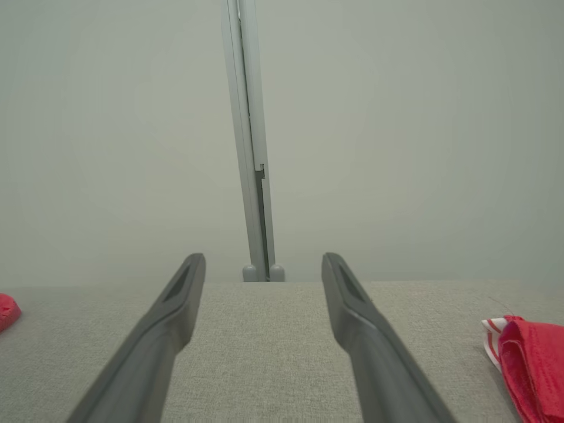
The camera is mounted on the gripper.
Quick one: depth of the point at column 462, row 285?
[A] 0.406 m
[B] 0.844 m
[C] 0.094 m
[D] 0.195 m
[A]
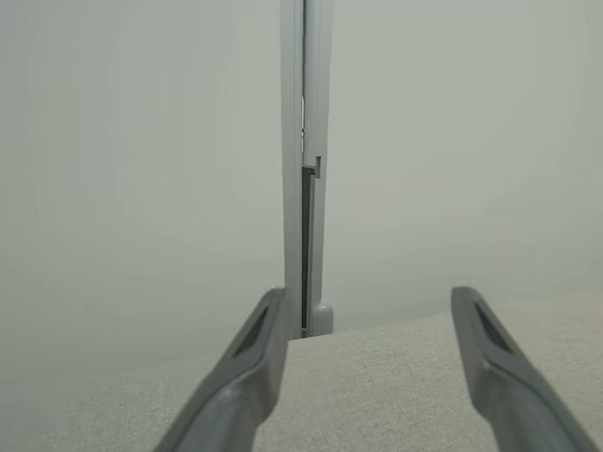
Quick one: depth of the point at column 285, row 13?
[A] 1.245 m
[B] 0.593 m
[B]
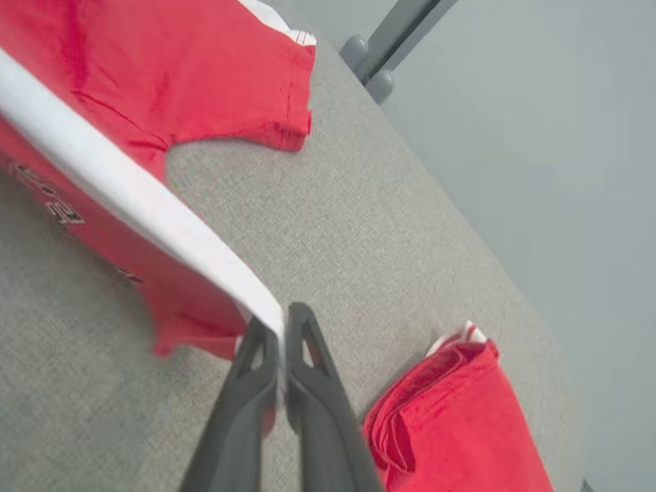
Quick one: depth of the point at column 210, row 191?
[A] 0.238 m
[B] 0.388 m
[A]
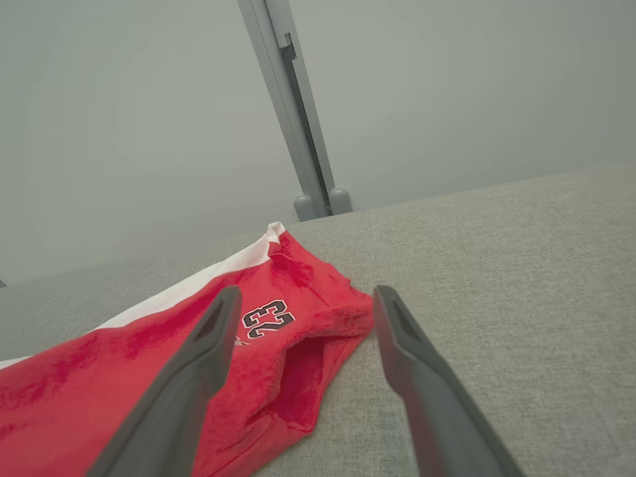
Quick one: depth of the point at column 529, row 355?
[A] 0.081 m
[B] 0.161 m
[B]
